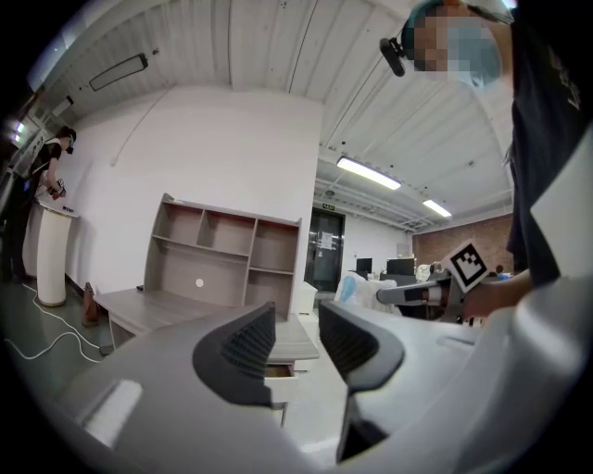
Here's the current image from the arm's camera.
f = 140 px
Find the depth of the point at <196, 192>.
In camera coordinates, the point at <196, 192> has a depth of 31.7 in.
Which has more distance from the camera: the point at <271, 235> or the point at <328, 260>?
For the point at <328, 260> versus the point at <271, 235>, the deeper object is the point at <328, 260>.
In terms of depth, which comes first from the camera: the point at <349, 212> or the point at <277, 297>?
Checking the point at <349, 212> against the point at <277, 297>, the one with less depth is the point at <277, 297>.
If I drew a straight line from the point at <328, 260> to the point at <238, 113>, how long would it be?
The distance separating the point at <328, 260> and the point at <238, 113> is roughly 140.0 in.
Would the point at <181, 298> be farther from the viewpoint than the point at <238, 113>? Answer yes or no.
no
If you stretched a string from the point at <277, 297> straight to the point at <271, 235>, how long would it be?
Measured in 3D, the distance from the point at <277, 297> to the point at <271, 235> is 15.6 in.
